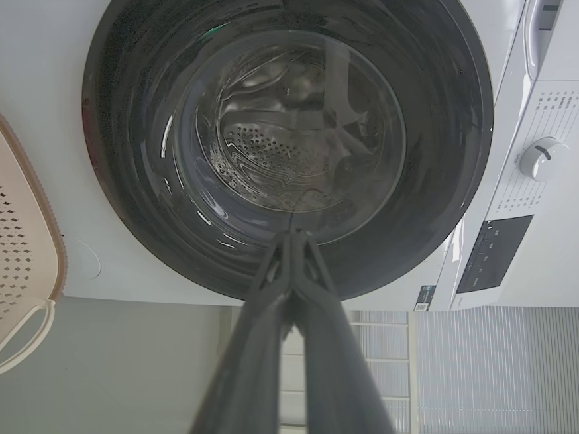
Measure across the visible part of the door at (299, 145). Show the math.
Physical size ≈ 49.8 cm
Endpoints: (87, 145), (489, 145)
Size in pixels = 489 − 87 = 402 px
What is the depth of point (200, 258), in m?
0.510
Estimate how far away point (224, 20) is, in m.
0.352
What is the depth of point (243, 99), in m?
0.451
